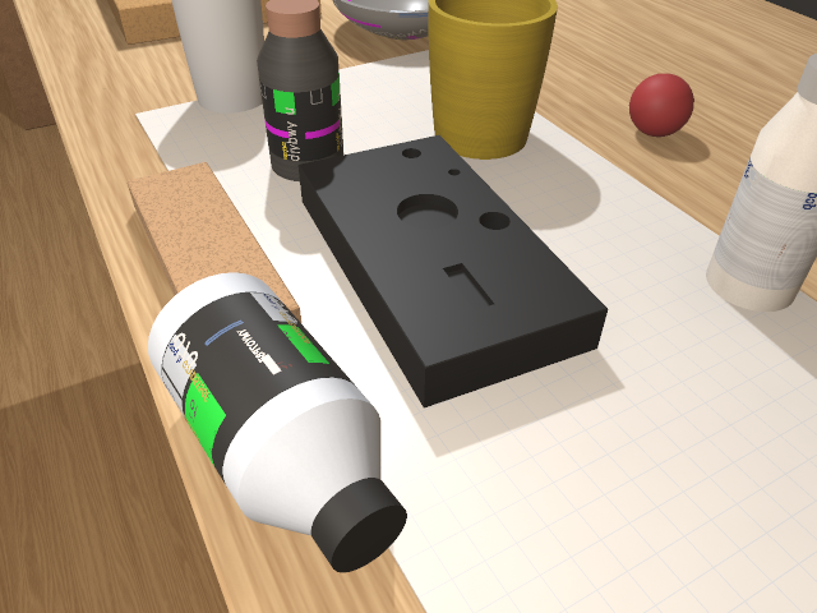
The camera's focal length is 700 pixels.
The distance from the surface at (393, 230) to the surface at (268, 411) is 154 millimeters.
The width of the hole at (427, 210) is 33 millimeters.
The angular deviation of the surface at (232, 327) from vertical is 85 deg.
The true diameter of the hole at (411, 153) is 12 millimeters.
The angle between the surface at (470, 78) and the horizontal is 86 deg.
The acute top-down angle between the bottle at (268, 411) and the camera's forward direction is 36 deg.
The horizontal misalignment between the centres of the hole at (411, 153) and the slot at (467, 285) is 126 millimeters.
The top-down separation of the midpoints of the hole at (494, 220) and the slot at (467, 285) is 56 millimeters.
